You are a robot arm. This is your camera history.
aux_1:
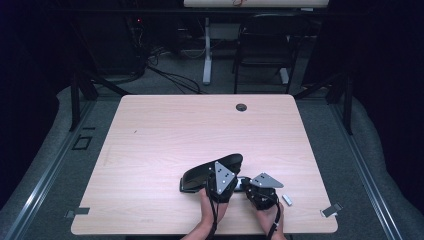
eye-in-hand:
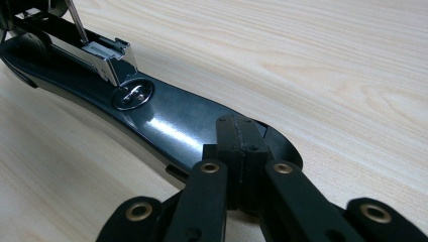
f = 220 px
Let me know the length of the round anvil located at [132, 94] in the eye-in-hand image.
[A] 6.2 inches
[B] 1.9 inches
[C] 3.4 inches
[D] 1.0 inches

D

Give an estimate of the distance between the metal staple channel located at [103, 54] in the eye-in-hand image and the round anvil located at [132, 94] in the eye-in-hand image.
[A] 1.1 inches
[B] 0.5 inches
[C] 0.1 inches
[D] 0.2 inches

A

